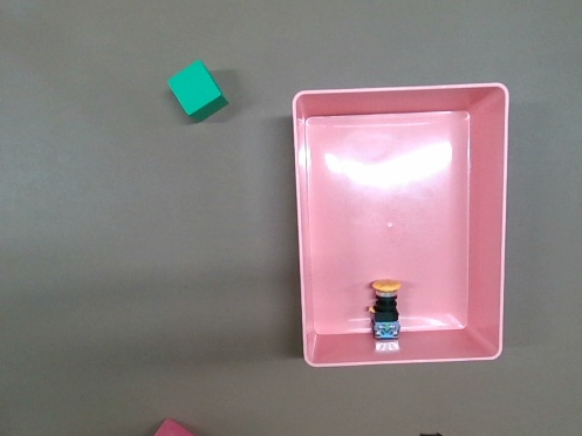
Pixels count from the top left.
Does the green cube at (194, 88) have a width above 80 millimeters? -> no
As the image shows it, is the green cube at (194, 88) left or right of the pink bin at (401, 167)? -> left
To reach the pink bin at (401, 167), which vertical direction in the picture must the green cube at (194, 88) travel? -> down
